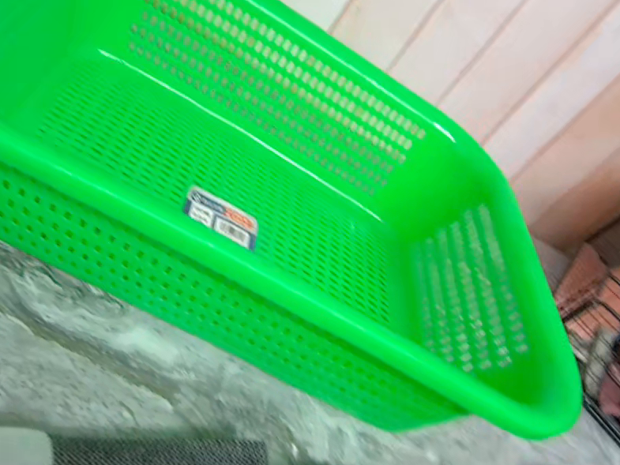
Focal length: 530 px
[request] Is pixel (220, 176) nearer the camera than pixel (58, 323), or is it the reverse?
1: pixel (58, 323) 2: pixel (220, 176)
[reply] 1
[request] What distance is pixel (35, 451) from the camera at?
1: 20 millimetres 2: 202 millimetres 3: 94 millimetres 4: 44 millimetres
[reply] 2
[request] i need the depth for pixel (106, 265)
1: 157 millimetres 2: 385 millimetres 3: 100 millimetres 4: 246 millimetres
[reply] 4
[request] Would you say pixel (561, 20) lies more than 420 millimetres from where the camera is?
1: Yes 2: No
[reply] 1
